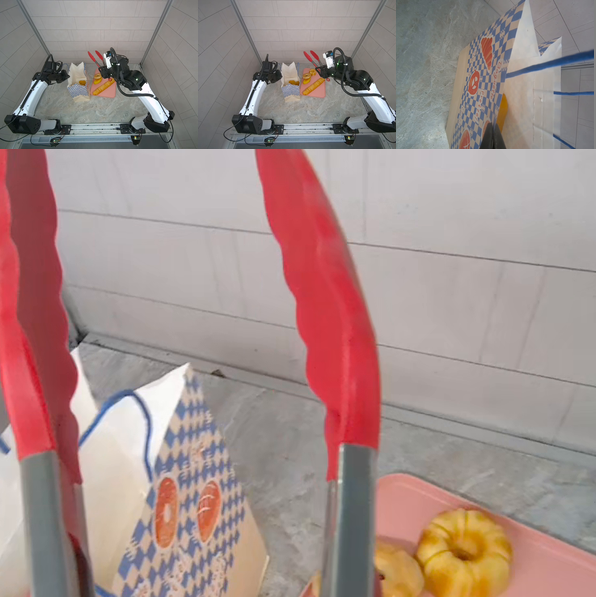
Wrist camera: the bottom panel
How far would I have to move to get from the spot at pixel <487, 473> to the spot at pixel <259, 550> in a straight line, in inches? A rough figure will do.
11 in
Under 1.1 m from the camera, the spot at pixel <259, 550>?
Yes
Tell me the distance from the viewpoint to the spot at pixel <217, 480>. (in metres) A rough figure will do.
0.45 m
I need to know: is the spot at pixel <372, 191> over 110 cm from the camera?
No
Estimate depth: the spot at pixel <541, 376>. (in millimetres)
636 mm
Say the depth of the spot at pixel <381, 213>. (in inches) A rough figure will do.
23 in
